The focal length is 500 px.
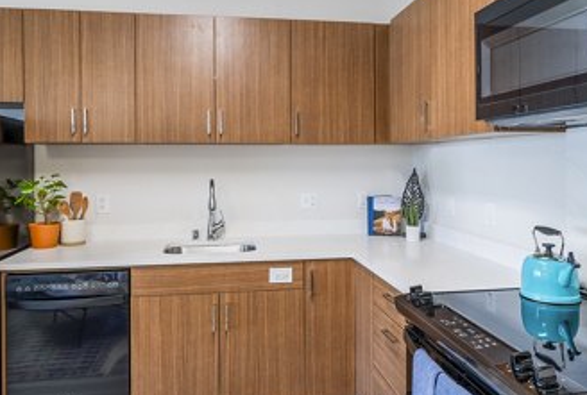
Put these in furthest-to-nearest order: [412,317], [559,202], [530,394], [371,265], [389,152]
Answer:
1. [389,152]
2. [371,265]
3. [559,202]
4. [412,317]
5. [530,394]

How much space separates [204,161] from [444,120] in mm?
1538

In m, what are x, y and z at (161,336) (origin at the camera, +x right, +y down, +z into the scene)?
(-0.66, 0.69, 2.54)

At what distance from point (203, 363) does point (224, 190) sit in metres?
1.04

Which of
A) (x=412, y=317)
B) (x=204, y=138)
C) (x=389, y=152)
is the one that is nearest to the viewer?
(x=412, y=317)

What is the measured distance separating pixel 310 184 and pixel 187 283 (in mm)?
1075

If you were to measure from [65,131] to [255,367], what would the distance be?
5.23ft

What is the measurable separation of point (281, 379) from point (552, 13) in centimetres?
209

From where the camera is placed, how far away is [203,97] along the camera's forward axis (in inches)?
108

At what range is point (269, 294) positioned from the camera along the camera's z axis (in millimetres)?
2603

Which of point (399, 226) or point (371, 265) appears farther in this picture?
point (399, 226)

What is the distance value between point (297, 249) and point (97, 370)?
3.82 ft

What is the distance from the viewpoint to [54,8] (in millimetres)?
2874

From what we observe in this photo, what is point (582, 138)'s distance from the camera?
178 centimetres

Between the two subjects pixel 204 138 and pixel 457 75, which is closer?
pixel 457 75

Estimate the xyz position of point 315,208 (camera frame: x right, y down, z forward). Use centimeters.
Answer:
(14, 6, 324)

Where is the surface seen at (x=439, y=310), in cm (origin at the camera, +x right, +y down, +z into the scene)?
(46, 35, 160)

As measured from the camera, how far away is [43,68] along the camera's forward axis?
2.61 m

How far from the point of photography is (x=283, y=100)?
2829mm

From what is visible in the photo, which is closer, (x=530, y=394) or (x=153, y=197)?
(x=530, y=394)

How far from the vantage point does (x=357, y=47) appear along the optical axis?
2.88 m

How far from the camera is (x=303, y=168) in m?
3.21

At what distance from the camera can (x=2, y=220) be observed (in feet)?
8.39
